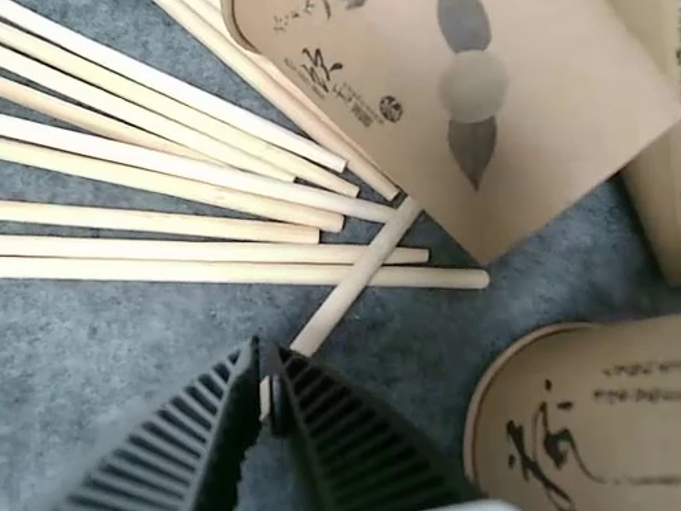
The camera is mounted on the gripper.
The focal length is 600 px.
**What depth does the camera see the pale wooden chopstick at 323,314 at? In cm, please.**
15.2cm from the camera.

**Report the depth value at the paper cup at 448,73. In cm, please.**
About 11.3cm.

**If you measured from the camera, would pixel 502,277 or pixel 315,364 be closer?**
I'd say pixel 315,364.

